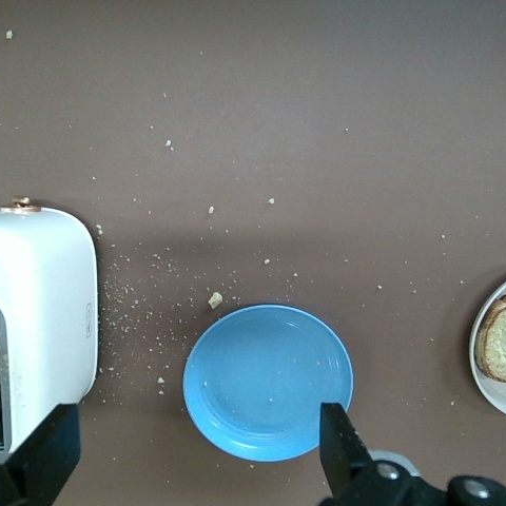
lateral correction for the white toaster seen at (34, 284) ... Left
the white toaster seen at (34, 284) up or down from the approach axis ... Up
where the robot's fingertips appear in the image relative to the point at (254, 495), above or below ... Above
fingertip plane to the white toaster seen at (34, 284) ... 0.16 m
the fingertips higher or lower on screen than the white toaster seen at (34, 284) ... Lower
